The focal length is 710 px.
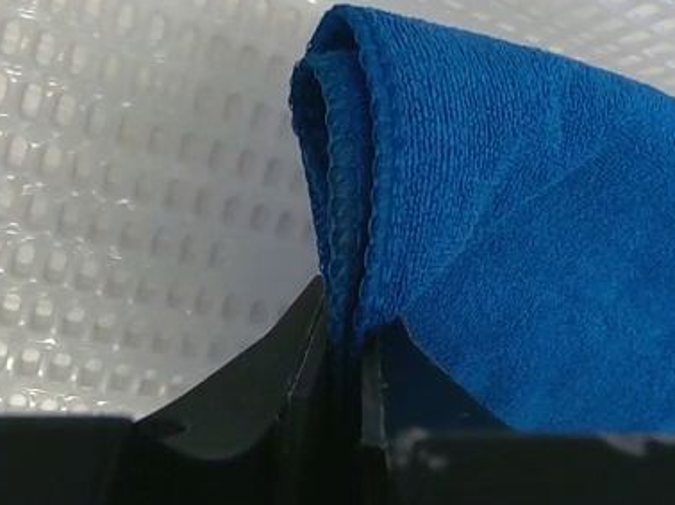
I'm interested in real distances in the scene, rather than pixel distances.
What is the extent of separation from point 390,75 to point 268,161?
119 mm

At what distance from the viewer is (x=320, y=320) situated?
4.65 inches

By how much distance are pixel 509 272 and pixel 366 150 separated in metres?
0.05

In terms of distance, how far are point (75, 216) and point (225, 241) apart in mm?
48

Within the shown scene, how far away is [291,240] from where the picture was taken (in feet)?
0.81

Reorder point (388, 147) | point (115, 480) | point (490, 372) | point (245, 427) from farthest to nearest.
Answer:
point (490, 372) > point (388, 147) > point (245, 427) > point (115, 480)

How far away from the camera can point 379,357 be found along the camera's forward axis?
3.94 inches

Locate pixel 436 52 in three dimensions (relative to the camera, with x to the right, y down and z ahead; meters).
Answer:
(0.019, -0.038, 0.132)

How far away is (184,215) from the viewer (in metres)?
0.23

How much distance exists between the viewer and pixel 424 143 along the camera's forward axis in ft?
0.41

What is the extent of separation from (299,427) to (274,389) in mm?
12

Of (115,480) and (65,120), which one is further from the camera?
(65,120)

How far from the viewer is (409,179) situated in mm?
122

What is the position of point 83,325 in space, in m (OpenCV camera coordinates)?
(-0.082, 0.023, 0.233)

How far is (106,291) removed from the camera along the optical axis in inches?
9.15

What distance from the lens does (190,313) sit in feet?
0.80

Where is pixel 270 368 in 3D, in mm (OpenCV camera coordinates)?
(-9, 16, 96)

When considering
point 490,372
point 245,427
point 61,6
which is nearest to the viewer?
point 245,427

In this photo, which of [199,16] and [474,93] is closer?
[474,93]

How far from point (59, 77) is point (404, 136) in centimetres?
13.6

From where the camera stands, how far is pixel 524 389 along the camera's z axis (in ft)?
0.53

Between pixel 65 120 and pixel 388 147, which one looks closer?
pixel 388 147
